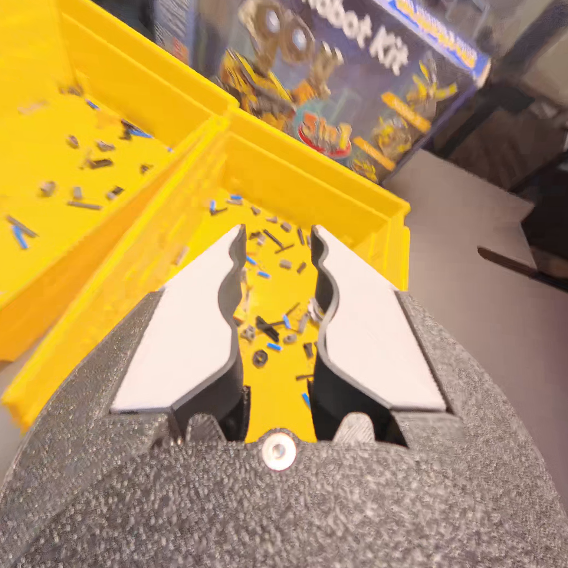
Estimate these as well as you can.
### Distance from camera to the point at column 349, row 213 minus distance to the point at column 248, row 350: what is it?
4.6 cm

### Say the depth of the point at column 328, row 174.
30.5 cm

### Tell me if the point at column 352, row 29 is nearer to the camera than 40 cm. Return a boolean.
True

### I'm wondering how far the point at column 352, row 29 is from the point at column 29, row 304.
30.2 cm

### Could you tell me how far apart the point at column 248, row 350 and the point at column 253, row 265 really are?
9.2 cm

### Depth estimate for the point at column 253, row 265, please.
32.9 cm

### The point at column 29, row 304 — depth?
18.1 cm

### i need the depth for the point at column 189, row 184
25.0 cm

